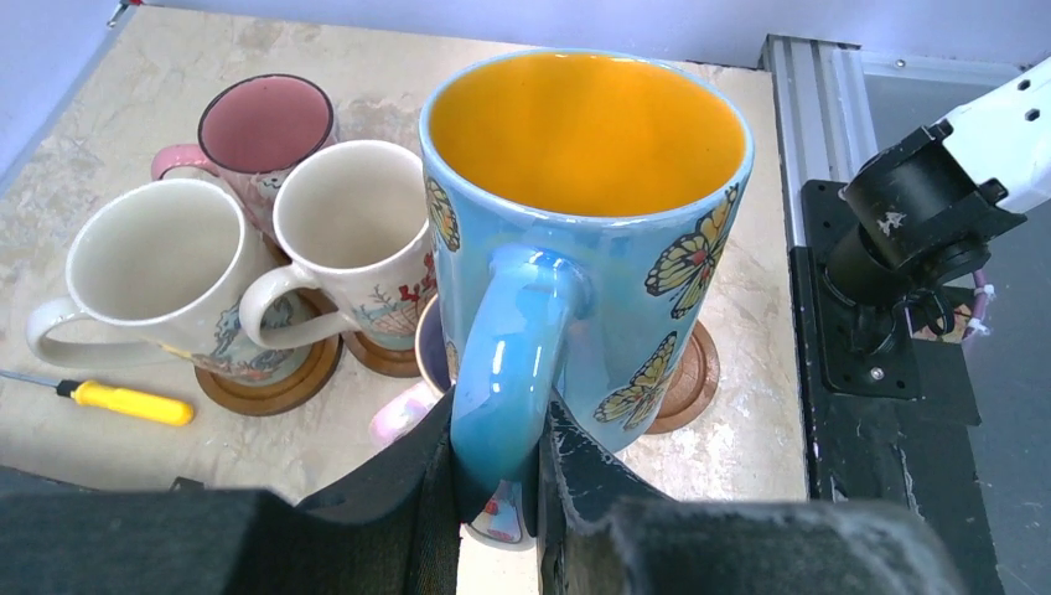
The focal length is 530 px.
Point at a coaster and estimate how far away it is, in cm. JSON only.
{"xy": [694, 378], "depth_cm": 40.3}
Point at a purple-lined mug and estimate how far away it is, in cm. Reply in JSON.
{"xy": [268, 120], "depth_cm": 38.1}
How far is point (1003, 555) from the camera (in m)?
0.353
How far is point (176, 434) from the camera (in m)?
0.385
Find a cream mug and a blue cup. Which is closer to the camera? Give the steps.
Cream mug: at (352, 228), depth: about 36.7 cm
Blue cup: at (589, 154), depth: about 17.9 cm
Comparison: 17.9 < 36.7
Closer to the camera: blue cup
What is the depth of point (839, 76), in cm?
55.6
